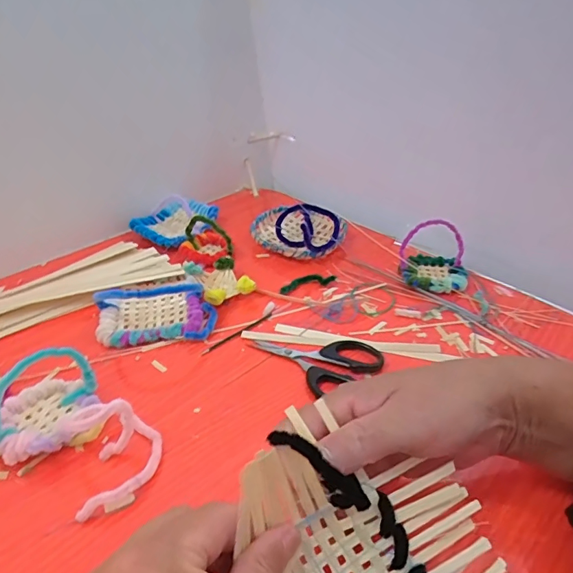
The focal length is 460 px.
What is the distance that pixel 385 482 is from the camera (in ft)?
0.77

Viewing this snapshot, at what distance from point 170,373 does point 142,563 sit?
231 millimetres

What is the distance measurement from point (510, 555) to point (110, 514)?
235mm

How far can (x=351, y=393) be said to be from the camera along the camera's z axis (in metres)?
0.25

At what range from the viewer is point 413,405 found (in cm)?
22.7

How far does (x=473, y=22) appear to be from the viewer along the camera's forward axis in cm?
27.1

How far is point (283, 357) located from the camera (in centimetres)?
38.6

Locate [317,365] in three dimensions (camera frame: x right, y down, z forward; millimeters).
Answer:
(26, 66, 379)

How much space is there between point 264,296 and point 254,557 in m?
0.29

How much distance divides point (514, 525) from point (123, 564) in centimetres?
22.9

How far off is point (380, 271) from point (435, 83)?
192 millimetres

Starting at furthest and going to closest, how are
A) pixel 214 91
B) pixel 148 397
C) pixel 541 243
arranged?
pixel 214 91, pixel 541 243, pixel 148 397

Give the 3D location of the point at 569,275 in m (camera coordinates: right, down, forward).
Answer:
(0.249, -0.009, 0.402)

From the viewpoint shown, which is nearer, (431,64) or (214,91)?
(431,64)

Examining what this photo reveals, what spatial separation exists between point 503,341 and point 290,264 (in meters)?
0.23

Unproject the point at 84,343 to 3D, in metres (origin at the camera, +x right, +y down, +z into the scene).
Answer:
(-0.180, 0.050, 0.408)

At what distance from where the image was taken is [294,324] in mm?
427

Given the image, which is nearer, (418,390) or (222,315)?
(418,390)

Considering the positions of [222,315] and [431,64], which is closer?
[431,64]

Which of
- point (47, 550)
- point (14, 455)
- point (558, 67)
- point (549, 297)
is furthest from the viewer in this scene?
point (549, 297)

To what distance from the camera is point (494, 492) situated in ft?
0.94

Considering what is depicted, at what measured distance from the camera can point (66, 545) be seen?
0.27 m

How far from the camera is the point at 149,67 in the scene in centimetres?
64.3
